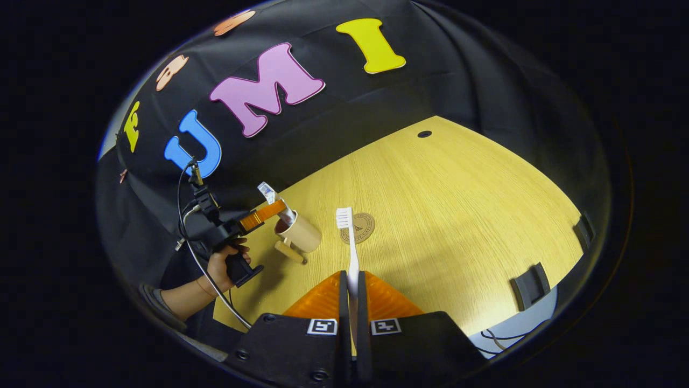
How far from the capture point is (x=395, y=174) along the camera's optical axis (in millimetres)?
459

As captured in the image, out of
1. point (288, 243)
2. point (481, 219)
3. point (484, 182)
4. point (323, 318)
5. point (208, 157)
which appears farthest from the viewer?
point (208, 157)

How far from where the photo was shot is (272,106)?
0.505m

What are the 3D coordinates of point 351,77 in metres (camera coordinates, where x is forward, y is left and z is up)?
(0.474, -0.022, 0.491)

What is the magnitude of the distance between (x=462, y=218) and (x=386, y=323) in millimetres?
268

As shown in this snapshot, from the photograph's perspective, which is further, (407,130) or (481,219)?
(407,130)

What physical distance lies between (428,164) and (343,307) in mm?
433

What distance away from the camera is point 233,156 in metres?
0.607

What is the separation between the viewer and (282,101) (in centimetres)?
50.1

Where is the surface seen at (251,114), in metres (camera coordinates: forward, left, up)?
(0.504, 0.350, 0.356)

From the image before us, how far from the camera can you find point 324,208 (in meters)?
0.526

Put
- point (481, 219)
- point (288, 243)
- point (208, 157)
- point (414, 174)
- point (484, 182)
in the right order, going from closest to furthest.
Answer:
point (481, 219) → point (484, 182) → point (288, 243) → point (414, 174) → point (208, 157)

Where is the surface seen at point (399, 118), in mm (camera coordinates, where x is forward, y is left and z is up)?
(628, -223, 378)

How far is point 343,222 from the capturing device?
0.593 ft

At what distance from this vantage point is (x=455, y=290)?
0.176m

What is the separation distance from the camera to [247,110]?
48.6 centimetres

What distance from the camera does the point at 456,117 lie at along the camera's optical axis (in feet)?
1.956

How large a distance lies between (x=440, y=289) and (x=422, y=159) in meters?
0.381

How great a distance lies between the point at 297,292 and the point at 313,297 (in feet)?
0.953

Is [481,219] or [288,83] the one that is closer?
[481,219]

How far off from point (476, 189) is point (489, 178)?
1.87 inches

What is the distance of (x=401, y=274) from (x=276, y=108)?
673 millimetres
